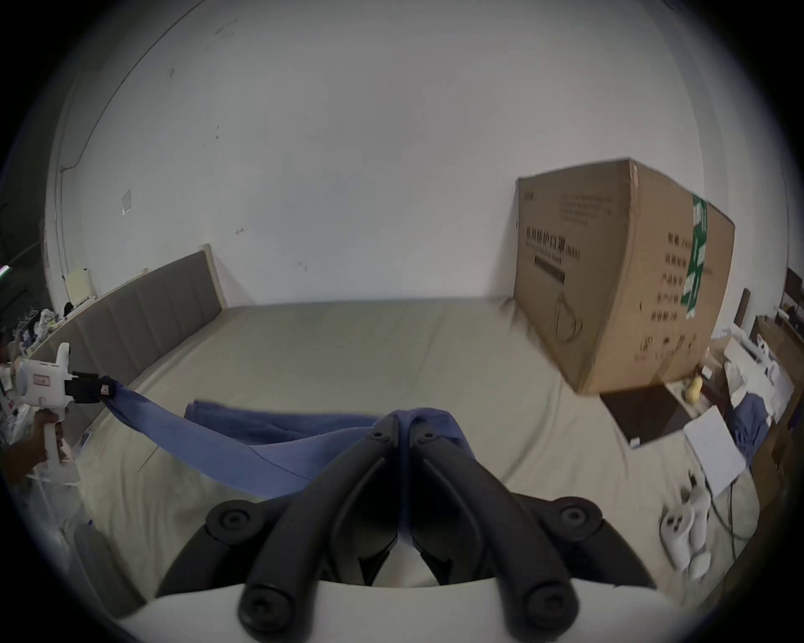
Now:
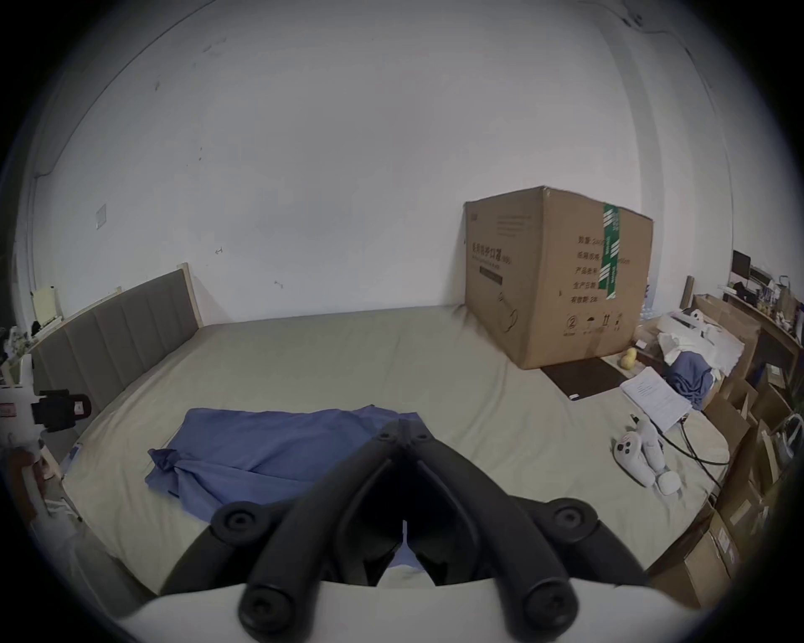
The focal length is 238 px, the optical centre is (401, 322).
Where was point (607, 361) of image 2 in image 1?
[671, 391]
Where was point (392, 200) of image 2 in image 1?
[432, 172]
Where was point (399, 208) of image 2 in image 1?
[440, 181]
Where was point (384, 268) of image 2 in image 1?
[421, 251]
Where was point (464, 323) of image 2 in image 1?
[512, 323]
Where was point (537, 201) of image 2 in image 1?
[621, 179]
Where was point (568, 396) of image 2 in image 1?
[628, 440]
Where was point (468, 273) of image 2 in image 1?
[520, 262]
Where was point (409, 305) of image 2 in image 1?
[449, 295]
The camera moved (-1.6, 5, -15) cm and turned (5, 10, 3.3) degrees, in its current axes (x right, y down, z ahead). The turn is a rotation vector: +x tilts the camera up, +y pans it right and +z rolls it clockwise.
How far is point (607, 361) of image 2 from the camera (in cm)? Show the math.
Match in image 1: (671, 391)
Lens distortion: too large to triangulate
Depth by eye ≈ 60.1 cm
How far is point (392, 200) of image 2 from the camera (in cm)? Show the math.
Match in image 1: (432, 172)
Lens distortion: too large to triangulate
Depth by eye ≈ 98.5 cm
